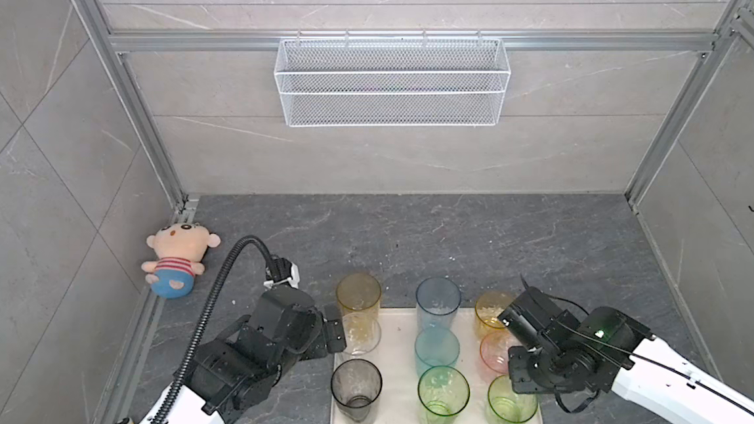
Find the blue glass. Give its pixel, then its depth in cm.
(438, 302), 94.1 cm
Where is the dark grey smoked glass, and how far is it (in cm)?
(355, 394), 88.6 cm
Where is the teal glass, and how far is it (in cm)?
(433, 346), 96.3 cm
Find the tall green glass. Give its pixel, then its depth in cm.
(446, 384), 76.1 cm
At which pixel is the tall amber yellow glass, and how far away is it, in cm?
(356, 292), 86.6 cm
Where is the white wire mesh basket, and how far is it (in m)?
(462, 86), 0.905 m
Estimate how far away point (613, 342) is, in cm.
51.6
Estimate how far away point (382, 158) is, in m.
1.189
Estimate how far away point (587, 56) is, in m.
0.988
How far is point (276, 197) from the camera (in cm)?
124.3
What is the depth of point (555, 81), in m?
1.023
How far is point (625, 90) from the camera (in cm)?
105.4
